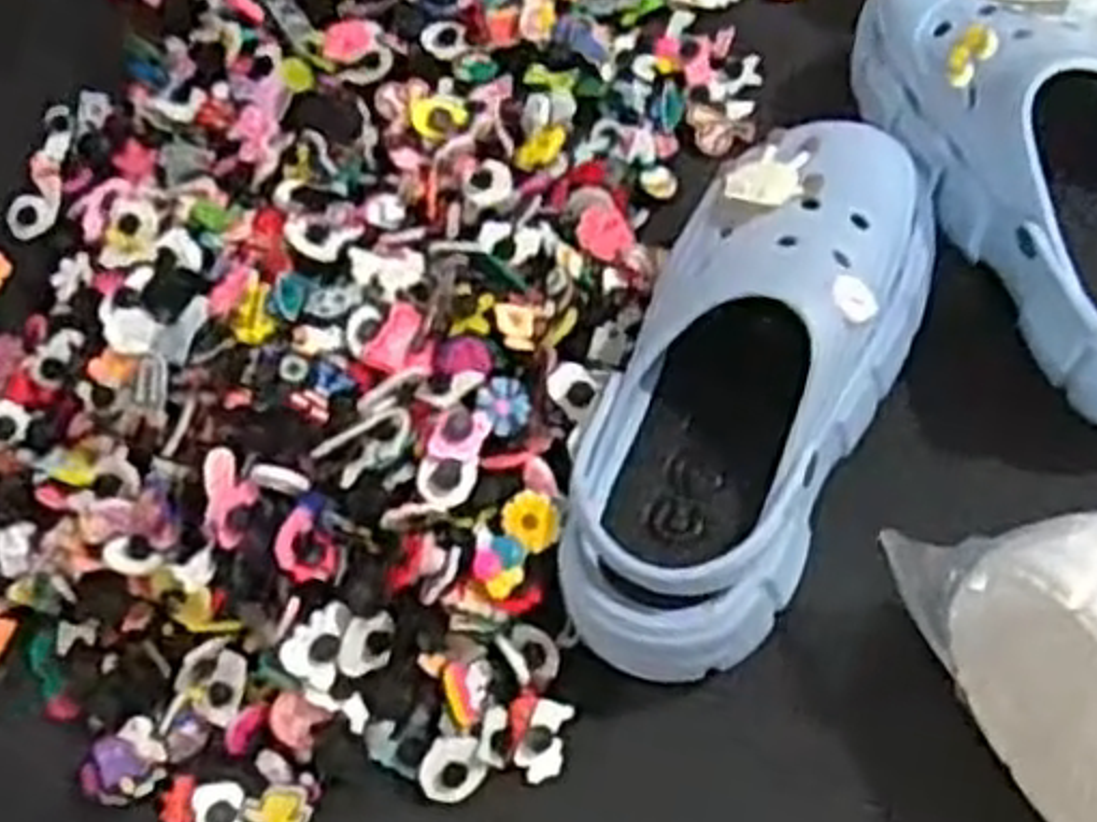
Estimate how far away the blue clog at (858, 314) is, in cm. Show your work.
Opposite edges: (876, 127), (612, 669)
Physical size: about 25.8 cm
Apparent size = sqrt((876 - 612)^2 + (669 - 127)^2) = 603 px
Focal length: about 1330 px
Depth = focal length * physical size / apparent size = 1330 * 25.8 / 603 = 56.9 cm
